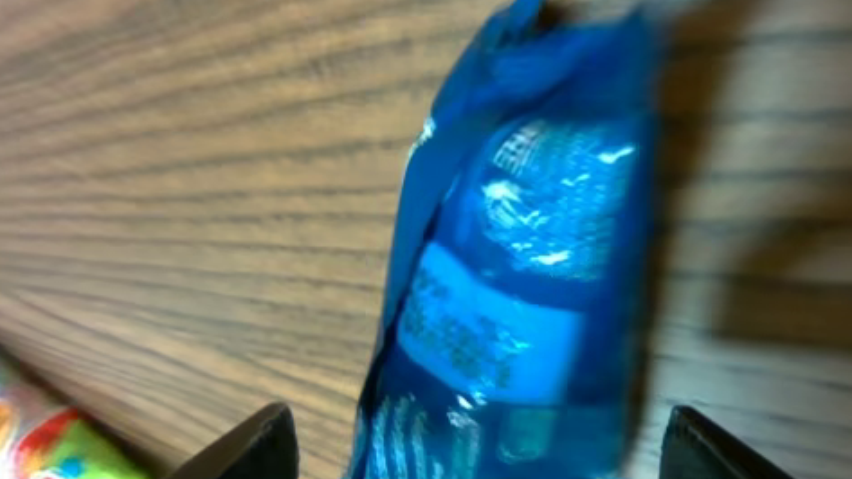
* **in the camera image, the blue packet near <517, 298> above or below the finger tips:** above
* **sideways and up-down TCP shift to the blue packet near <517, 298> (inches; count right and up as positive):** [+0.3, +0.9]
